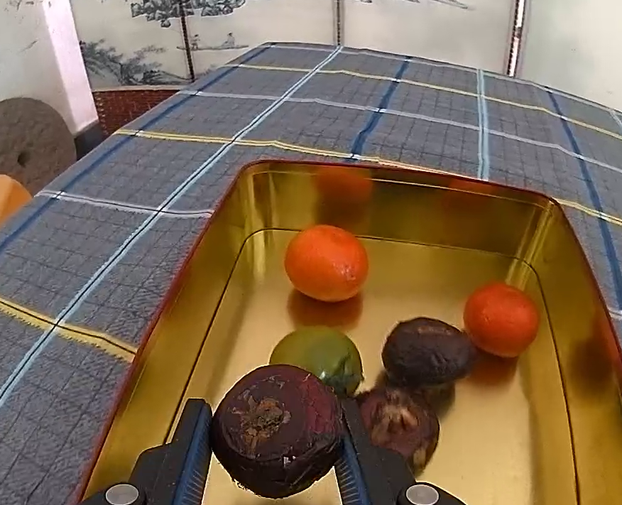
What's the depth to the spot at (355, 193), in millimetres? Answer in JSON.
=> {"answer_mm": 238}
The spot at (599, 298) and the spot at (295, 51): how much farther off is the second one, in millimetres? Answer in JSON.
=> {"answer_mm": 445}
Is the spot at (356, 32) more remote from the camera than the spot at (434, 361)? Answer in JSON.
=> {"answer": true}
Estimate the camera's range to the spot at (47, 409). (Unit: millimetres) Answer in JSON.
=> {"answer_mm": 168}
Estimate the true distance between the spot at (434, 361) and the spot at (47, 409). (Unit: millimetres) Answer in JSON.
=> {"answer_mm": 176}
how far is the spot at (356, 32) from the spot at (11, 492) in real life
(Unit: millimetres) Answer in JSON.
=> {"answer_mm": 1176}
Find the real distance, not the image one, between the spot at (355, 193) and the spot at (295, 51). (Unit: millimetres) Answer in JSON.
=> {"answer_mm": 453}
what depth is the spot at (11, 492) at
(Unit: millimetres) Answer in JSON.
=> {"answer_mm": 133}
